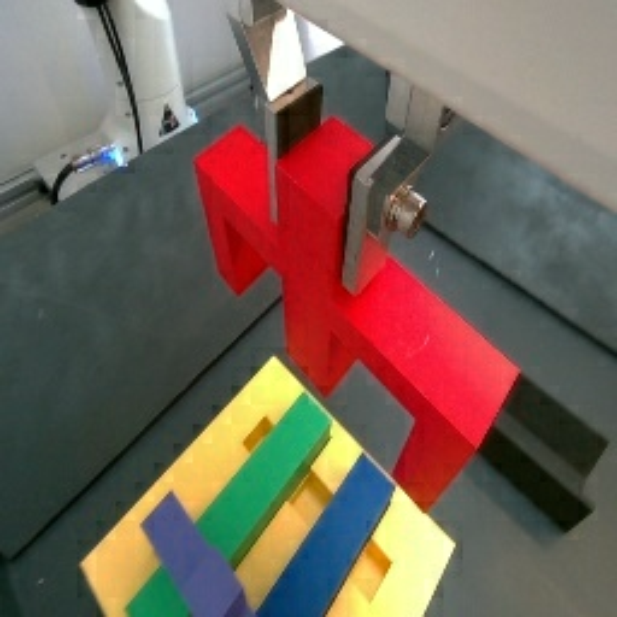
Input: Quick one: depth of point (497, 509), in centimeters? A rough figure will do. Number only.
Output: 40
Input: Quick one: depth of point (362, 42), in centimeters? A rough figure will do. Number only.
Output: 8
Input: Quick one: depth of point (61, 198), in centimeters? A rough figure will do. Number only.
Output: 62
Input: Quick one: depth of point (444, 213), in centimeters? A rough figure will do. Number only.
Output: 63
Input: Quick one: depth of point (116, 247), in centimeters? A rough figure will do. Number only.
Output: 42
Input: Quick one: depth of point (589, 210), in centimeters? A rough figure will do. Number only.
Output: 53
